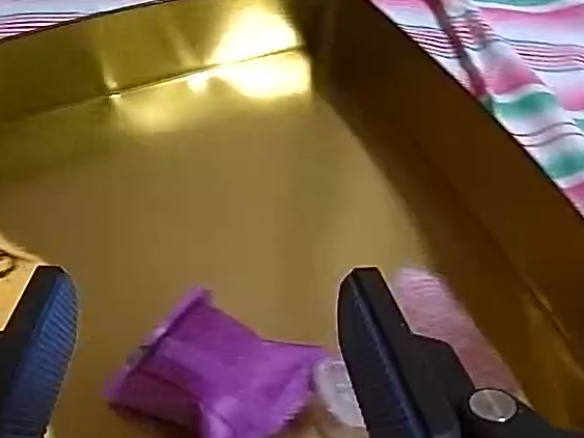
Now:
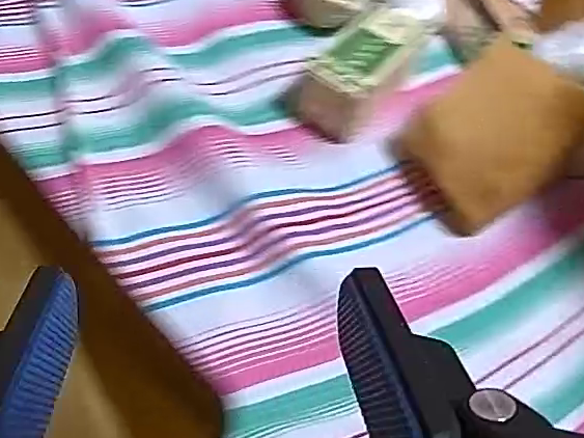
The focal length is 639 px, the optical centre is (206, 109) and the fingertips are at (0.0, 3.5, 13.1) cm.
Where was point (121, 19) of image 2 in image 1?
[534, 75]
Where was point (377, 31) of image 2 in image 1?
out of view
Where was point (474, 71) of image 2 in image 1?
out of view
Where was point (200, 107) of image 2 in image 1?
out of view
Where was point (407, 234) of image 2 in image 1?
out of view
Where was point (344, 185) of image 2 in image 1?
out of view
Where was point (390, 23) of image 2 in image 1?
out of view
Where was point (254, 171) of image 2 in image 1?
out of view
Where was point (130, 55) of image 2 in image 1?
[546, 107]
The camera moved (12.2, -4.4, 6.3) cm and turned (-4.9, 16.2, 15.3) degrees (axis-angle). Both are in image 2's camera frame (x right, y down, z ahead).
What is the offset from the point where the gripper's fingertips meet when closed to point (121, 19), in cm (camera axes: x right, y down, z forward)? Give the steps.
In image 1: (534, 75)
Lens distortion: too large to triangulate
Depth by eye ≈ 32.2 cm
Right of the camera = (x − centre x) × depth ÷ focal length = (121 − 206) × 32.2 ÷ 639 = -4.3 cm
Down from the camera = (y − centre y) × depth ÷ focal length = (19 − 109) × 32.2 ÷ 639 = -4.5 cm
Offset = (right, down, depth) − fingertips = (-4.3, -4.5, 32.2) − (0.0, 3.5, 13.1) = (-4.3, -8.0, 19.1) cm
Would closing now pinch that exact spot? no
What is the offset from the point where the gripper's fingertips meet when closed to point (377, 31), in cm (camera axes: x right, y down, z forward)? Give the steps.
In image 1: out of view, so can't triangulate
Depth by eye ≈ 29.7 cm
Right of the camera ≈ 8.2 cm
Down from the camera ≈ -3.7 cm
Offset = (right, down, depth) − fingertips = (8.2, -3.7, 29.7) − (0.0, 3.5, 13.1) = (8.2, -7.2, 16.6) cm
Would closing now pinch that exact spot? no
